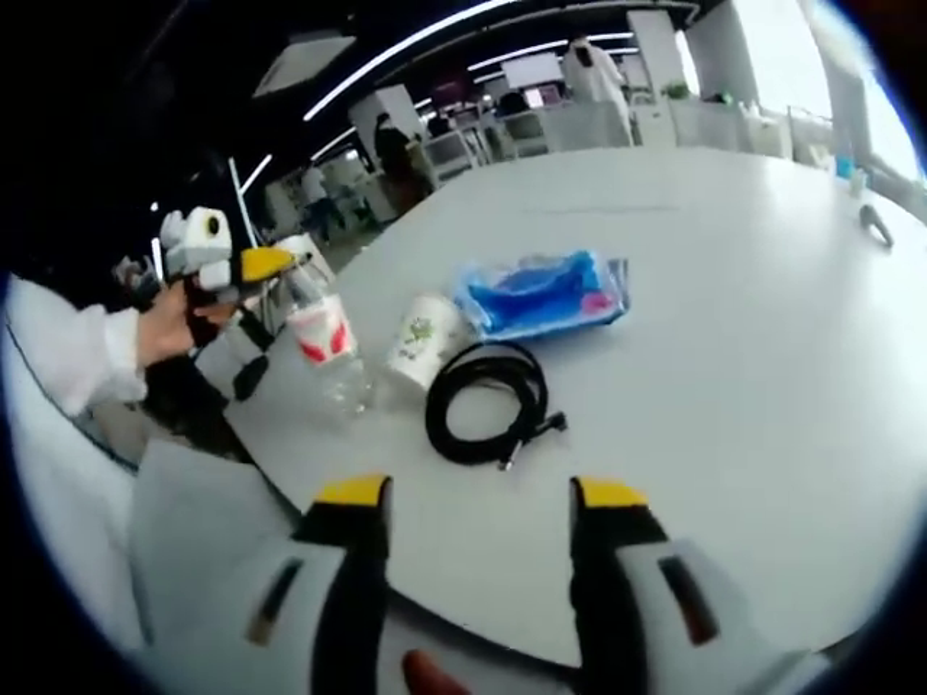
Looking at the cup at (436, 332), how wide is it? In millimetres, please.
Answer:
57 millimetres.
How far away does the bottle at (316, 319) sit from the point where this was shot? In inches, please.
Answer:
9.1 inches.
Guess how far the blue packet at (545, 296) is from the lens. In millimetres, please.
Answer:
272 millimetres.
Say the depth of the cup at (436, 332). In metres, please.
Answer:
0.286 metres.
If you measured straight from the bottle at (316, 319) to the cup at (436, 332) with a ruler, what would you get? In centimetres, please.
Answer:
11.2 centimetres.
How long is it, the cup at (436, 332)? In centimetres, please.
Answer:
9.0 centimetres.
